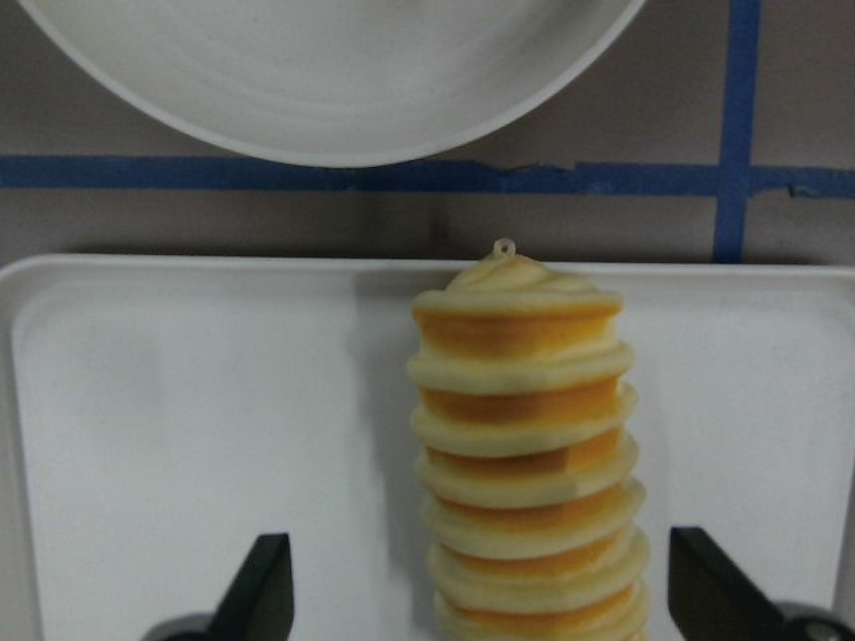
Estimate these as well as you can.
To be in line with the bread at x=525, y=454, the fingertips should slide 13 mm to the right.
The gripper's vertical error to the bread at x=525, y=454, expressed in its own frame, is 23 mm up.
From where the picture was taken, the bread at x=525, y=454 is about 160 mm away.
